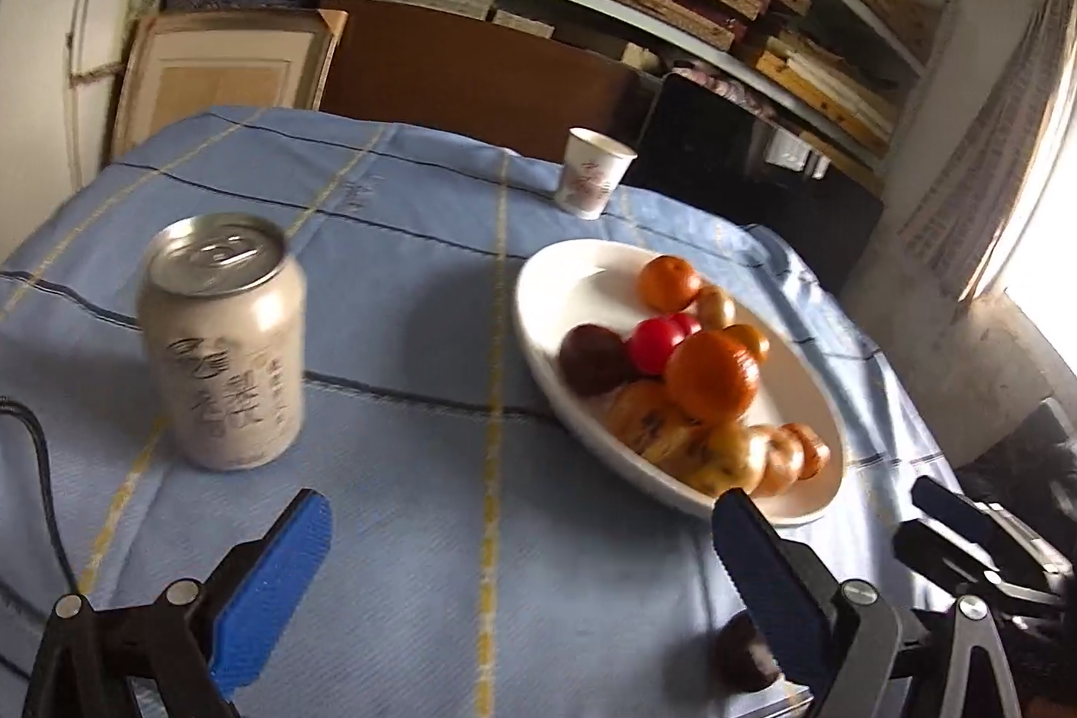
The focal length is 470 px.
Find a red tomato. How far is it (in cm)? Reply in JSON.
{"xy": [656, 334], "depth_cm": 23.2}
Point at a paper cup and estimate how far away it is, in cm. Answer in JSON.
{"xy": [593, 169], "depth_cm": 44.4}
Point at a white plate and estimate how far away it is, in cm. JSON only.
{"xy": [572, 283], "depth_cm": 33.2}
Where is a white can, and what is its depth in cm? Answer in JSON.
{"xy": [224, 290], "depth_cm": 12.0}
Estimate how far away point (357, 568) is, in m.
0.160
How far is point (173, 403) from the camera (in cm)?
13.5
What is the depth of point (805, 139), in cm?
116.9
